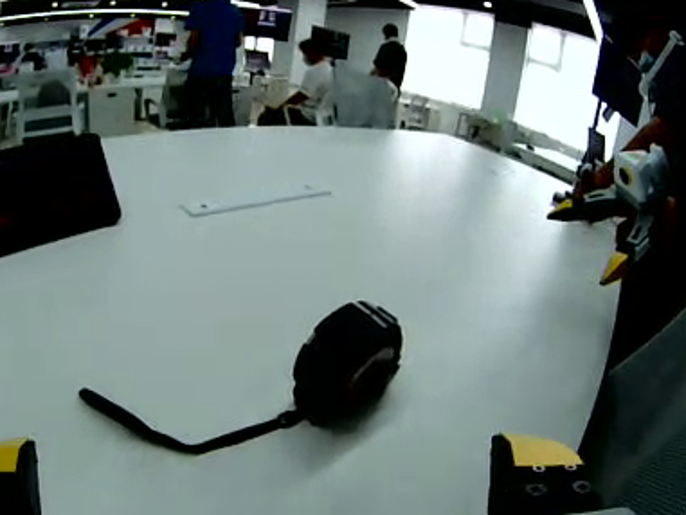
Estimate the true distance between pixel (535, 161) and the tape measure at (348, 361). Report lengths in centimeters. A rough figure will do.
~324 cm
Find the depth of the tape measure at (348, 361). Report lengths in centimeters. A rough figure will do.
That's 25 cm.
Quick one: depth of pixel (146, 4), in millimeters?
Roughly 5169 mm from the viewpoint.
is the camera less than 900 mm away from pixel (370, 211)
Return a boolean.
True
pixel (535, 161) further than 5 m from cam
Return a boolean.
False
